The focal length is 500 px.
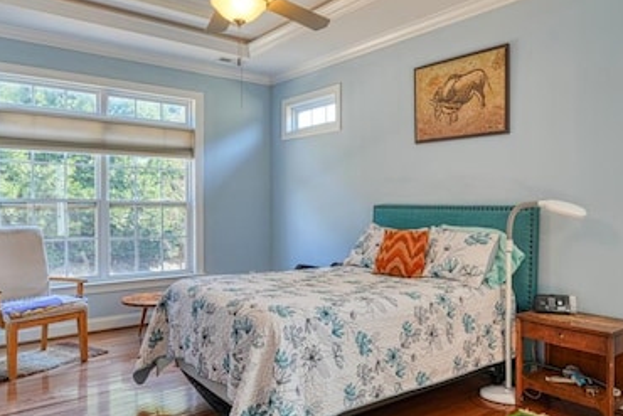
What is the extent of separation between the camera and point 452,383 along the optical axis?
3.17m

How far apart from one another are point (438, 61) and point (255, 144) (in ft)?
8.62

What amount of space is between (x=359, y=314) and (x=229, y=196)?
11.5 ft

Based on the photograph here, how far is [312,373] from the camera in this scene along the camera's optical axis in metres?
2.36

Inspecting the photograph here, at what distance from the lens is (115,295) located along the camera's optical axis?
507cm

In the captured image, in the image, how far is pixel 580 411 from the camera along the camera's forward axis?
2.92 metres

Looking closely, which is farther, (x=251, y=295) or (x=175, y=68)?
(x=175, y=68)

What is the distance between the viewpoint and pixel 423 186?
13.8 feet

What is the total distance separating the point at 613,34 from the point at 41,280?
457cm

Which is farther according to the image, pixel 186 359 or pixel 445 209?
pixel 445 209

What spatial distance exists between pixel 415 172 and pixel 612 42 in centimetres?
177

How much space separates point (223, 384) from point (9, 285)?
2.48 meters

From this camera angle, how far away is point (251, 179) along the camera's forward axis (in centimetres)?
598

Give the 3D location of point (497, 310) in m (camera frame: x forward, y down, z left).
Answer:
(3.23, 0.68, -1.23)

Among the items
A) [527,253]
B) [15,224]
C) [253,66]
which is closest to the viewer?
[527,253]

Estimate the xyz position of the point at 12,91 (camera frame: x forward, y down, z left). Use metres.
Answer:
(4.62, -1.02, 2.62)

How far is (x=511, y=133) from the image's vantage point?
3.52 meters

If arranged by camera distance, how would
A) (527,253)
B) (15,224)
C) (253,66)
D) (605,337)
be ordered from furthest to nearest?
(253,66), (15,224), (527,253), (605,337)

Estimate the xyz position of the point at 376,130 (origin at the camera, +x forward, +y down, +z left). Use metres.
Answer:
(4.66, -0.72, -0.62)

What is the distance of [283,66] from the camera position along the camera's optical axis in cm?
557

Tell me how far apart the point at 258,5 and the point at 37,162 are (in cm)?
307

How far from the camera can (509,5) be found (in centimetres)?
352
